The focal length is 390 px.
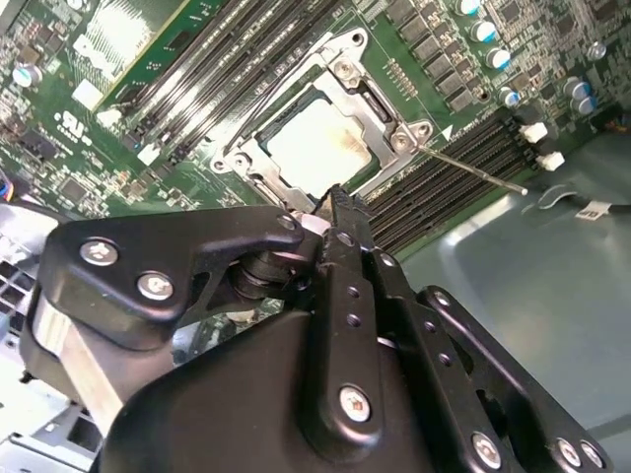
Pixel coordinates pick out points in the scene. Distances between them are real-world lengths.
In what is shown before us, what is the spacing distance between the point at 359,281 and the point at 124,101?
0.467ft

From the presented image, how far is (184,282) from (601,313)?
0.511ft

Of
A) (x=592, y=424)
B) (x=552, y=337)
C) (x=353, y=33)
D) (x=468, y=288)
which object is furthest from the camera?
(x=468, y=288)

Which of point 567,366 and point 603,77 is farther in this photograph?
point 603,77

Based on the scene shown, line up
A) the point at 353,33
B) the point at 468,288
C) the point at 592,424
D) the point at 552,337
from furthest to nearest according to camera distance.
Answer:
the point at 468,288
the point at 353,33
the point at 552,337
the point at 592,424

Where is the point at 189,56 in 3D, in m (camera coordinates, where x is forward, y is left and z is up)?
(0.179, 0.057, 0.082)

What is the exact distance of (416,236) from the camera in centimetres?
23.4

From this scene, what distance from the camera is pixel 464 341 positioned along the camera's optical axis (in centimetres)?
10.5

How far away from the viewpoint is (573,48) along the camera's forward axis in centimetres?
18.0

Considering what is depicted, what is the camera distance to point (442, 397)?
7.2cm

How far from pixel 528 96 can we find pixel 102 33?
0.672 ft

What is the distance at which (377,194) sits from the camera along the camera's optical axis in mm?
221

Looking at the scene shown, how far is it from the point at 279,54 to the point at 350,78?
3.5 cm

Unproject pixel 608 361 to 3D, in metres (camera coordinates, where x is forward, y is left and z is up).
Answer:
(0.136, -0.104, -0.045)

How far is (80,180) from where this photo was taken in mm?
216

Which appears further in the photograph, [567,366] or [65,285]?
[567,366]

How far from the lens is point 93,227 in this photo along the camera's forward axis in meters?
0.074

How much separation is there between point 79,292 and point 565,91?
220 millimetres

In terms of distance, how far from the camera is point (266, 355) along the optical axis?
7.2 cm

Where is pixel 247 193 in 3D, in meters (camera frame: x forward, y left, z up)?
(0.221, 0.037, 0.023)

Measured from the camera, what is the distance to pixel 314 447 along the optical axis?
0.060 m

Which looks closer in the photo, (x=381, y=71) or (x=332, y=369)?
(x=332, y=369)

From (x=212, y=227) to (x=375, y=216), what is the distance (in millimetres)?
147
